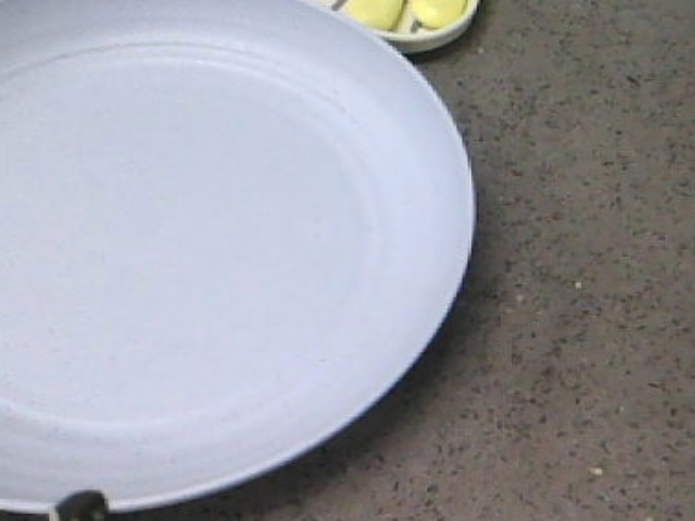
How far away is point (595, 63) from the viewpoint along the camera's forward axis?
0.387 meters

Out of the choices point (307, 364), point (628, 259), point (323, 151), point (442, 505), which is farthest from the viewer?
point (323, 151)

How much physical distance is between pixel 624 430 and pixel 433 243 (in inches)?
3.38

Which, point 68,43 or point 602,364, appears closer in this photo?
point 602,364

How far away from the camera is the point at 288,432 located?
26.2 cm

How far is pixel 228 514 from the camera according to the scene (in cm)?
26.3

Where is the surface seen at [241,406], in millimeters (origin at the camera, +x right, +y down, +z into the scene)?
(-33, 46, 282)

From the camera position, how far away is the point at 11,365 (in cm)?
29.2

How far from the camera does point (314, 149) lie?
1.149 ft

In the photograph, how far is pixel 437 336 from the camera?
0.991 ft

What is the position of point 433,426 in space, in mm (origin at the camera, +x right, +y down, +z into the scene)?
(27, 52, 281)

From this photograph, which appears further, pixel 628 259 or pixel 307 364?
pixel 628 259

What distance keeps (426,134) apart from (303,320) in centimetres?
8.0

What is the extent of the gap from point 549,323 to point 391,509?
87 millimetres

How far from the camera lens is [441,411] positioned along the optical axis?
28.4 cm

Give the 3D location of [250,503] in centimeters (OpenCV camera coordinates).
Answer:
(-2.9, 7.2, 26.5)

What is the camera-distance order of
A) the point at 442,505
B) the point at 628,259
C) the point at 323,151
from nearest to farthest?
the point at 442,505, the point at 628,259, the point at 323,151

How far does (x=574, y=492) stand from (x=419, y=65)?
196 mm

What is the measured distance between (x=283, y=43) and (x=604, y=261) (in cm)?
15.0

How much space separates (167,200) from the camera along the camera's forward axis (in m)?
0.335

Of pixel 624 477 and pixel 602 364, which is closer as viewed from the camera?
pixel 624 477

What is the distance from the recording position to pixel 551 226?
1.087ft

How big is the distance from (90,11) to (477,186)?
0.541 ft
